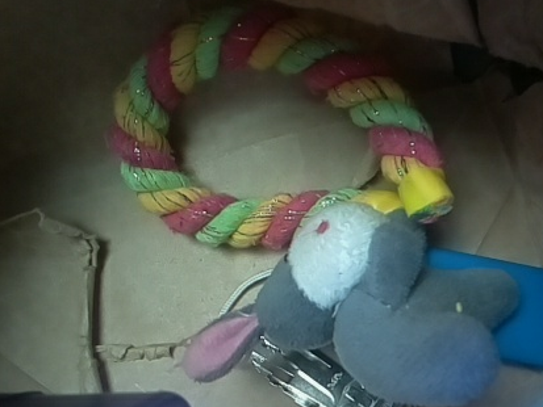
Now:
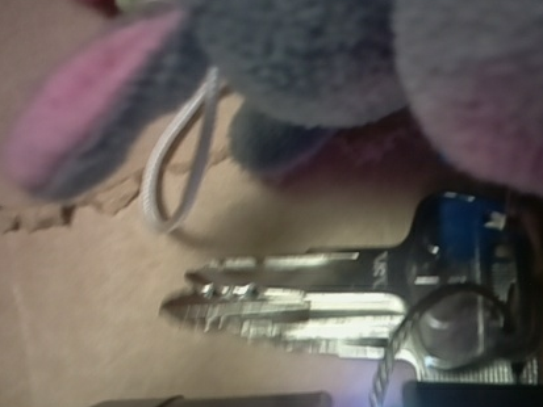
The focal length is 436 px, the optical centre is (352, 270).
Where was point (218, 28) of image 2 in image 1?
[274, 334]
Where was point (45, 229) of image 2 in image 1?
[158, 358]
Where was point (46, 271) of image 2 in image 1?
[161, 381]
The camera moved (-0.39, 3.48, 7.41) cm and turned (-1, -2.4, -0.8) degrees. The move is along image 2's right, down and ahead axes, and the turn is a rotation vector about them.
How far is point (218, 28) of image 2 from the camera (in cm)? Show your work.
Match in image 1: (274, 334)
Lens distortion: too large to triangulate
Depth by eye ≈ 3.6 cm
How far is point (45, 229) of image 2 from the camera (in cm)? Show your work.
Match in image 1: (158, 358)
Lens distortion: too large to triangulate
Depth by eye ≈ 7.8 cm
